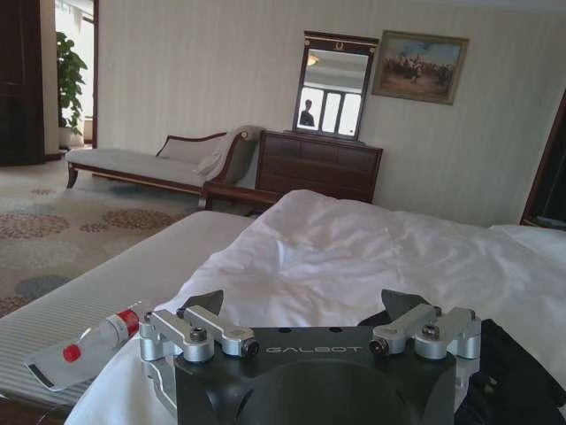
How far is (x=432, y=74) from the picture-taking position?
130.95 inches

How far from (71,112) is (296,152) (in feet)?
12.077

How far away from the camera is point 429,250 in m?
1.201

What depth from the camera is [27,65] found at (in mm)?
3801

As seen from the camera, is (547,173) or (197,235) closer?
(197,235)

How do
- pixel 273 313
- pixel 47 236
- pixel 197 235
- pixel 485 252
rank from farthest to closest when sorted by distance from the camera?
pixel 47 236, pixel 197 235, pixel 485 252, pixel 273 313

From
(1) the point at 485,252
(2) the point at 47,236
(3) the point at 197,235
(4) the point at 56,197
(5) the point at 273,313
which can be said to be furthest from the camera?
(4) the point at 56,197

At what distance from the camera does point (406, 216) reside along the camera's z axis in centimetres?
167.3

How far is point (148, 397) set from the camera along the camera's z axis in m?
0.394

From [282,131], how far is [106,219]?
1.868 metres

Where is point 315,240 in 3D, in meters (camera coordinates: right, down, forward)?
(0.101, 0.072, 1.111)

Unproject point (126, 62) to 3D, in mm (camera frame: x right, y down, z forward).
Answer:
(-1713, -1699, 3777)

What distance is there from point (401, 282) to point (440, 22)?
3285 mm

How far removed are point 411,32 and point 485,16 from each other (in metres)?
0.652

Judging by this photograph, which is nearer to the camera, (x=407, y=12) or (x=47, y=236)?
(x=47, y=236)

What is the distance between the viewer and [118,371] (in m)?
0.429

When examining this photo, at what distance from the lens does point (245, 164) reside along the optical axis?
348.3cm

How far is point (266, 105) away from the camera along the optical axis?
11.992ft

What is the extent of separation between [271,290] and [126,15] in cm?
404.4

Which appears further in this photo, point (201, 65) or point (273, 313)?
point (201, 65)

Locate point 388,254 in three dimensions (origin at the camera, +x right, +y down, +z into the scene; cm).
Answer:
(32.5, 11.4, 107.8)

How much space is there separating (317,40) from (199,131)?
1554mm

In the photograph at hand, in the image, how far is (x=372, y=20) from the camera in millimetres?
3307
